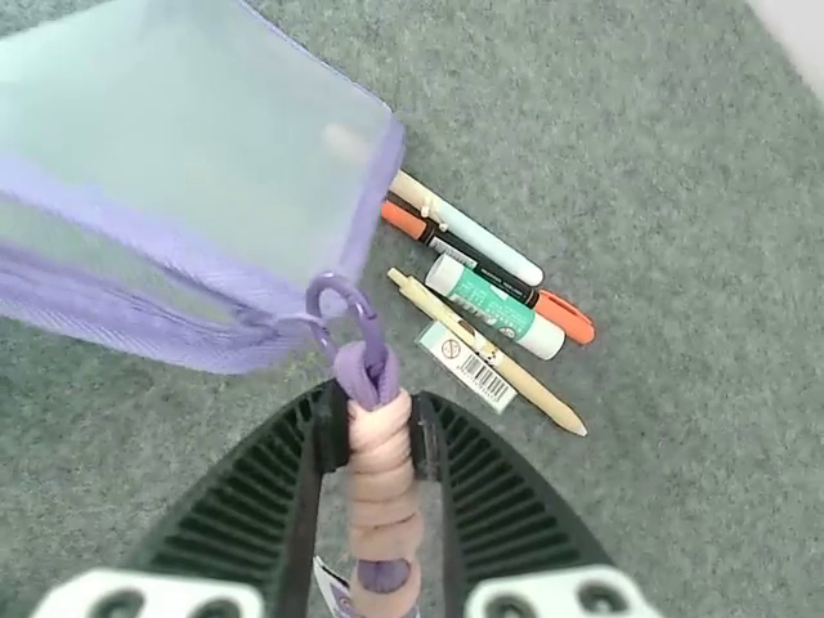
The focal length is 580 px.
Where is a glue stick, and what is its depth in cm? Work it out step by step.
Pixel: (495, 309)
Edge pixels: (431, 267), (560, 349)
Size in pixels = √((560 − 431)² + (349 − 267)²) = 153 px
Actual size ≈ 8.4 cm
Depth = focal length × actual size / size in pixels = 580 × 8.4 / 153 = 31.8 cm
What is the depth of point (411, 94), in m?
0.323
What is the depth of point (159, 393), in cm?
28.1
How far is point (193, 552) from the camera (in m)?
0.080
